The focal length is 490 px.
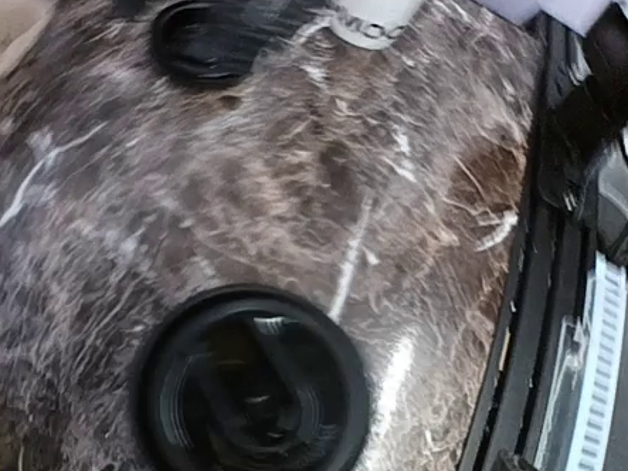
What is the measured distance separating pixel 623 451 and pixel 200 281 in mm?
344

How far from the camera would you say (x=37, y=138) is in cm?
29.6

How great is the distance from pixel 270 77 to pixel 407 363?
23.5 centimetres

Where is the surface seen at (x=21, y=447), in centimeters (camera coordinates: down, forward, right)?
(11.8, 21.9, -16.2)

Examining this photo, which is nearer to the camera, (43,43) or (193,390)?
(193,390)

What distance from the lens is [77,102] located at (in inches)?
12.42

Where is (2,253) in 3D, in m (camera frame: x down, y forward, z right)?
(0.011, 0.260, -0.193)

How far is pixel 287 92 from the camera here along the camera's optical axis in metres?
0.364

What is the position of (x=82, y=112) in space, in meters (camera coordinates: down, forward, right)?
(-0.087, 0.313, -0.165)

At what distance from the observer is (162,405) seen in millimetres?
145

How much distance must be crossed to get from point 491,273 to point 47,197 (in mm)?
312

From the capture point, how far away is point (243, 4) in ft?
0.368

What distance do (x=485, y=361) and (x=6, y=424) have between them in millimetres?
304

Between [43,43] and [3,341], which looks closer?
[3,341]

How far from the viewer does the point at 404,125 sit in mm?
379

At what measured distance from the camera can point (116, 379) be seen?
0.823 feet

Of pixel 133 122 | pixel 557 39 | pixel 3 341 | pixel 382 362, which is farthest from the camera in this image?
pixel 557 39

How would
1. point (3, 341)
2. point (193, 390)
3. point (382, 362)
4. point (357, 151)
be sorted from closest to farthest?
1. point (193, 390)
2. point (3, 341)
3. point (382, 362)
4. point (357, 151)

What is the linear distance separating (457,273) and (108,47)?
317 mm

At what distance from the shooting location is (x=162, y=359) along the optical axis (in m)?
0.151

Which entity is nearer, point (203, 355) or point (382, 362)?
point (203, 355)

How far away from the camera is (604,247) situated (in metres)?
0.385

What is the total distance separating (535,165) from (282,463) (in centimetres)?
35.5
